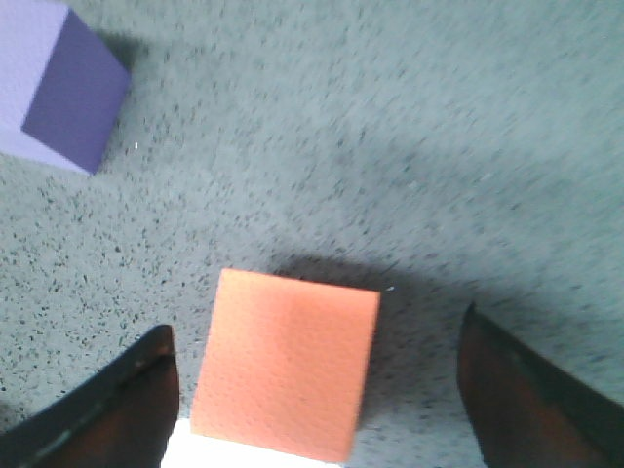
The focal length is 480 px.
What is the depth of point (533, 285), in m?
0.228
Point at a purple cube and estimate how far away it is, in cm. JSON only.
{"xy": [63, 83], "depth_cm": 21.8}
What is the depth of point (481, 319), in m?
0.110
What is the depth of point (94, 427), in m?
0.074
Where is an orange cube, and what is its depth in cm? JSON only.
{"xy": [280, 385], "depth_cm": 16.8}
